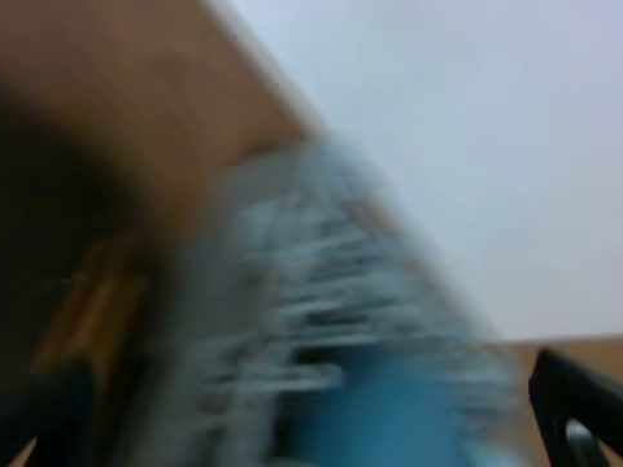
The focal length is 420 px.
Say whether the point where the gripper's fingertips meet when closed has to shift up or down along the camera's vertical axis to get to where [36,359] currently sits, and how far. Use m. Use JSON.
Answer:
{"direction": "down", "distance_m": 0.030}

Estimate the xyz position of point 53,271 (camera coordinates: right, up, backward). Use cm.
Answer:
(-14.0, -2.1, -22.8)

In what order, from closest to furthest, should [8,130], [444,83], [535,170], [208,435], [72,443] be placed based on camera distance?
[72,443] → [208,435] → [8,130] → [444,83] → [535,170]

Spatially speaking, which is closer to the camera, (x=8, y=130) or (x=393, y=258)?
(x=8, y=130)

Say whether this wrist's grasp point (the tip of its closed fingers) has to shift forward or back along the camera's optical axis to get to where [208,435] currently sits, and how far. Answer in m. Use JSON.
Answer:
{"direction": "forward", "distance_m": 0.110}

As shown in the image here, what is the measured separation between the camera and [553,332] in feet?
2.40

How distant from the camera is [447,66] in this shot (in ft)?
1.23

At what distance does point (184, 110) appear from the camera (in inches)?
13.20

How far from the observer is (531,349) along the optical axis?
79.5 centimetres

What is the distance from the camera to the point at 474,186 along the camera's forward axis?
0.48 m

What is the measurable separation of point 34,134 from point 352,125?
294 millimetres

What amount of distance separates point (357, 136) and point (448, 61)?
12.2cm

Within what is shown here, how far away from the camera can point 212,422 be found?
208 mm

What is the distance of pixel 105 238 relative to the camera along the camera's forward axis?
10.08 inches

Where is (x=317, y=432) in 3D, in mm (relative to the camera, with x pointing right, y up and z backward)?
(4, -134, -283)

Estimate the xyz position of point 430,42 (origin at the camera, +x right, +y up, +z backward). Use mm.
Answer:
(103, 165, -359)

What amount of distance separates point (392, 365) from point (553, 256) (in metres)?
0.36

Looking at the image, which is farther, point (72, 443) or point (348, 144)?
point (348, 144)

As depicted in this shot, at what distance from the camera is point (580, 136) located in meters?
0.41

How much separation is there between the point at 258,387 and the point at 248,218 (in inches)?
4.88

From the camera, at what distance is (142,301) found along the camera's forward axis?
0.860 feet

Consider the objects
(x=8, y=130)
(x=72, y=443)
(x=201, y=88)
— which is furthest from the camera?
(x=201, y=88)

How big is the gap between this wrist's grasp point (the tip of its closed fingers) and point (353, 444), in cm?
21.3

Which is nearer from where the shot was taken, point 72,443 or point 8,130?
point 72,443

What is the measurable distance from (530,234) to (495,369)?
18.7 cm

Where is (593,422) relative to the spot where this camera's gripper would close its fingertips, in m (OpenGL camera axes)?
(0.050, 0.000, 0.021)

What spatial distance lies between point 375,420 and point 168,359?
0.491 feet
